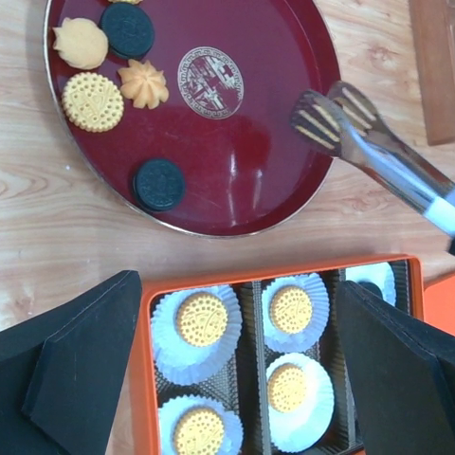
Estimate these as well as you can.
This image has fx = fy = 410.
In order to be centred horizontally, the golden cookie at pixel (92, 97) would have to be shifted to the right.
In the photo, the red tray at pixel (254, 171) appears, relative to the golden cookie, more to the right.
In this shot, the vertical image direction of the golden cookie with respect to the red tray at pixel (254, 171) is up.
